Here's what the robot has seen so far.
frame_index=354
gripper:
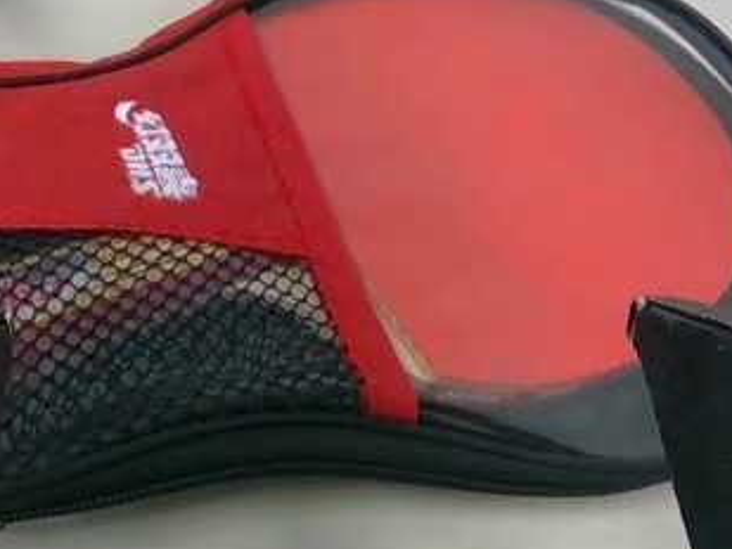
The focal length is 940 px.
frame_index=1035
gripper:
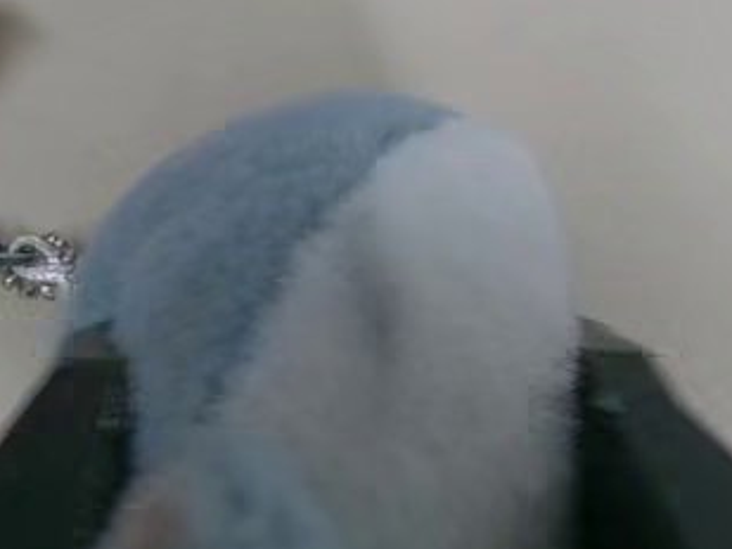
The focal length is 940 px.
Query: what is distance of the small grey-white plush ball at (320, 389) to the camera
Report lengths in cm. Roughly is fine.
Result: 7 centimeters
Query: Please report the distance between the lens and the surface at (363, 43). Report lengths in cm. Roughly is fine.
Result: 14 centimeters
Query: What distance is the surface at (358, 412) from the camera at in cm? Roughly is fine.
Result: 7 centimeters
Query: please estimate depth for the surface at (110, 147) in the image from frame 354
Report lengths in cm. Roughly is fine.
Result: 19 centimeters
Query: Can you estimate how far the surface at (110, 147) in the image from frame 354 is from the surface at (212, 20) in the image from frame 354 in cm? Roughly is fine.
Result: 6 centimeters
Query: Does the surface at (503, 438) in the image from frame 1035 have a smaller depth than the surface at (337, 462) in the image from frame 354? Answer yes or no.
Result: Yes
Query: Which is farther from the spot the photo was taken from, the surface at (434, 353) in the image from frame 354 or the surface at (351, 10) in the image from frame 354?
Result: The surface at (351, 10) in the image from frame 354
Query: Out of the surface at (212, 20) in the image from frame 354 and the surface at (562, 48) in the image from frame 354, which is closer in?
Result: The surface at (212, 20) in the image from frame 354
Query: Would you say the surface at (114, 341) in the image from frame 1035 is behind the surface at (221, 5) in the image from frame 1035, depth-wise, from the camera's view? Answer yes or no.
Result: No
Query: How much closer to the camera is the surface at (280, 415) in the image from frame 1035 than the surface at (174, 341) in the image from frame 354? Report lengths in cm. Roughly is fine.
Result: 10 centimeters
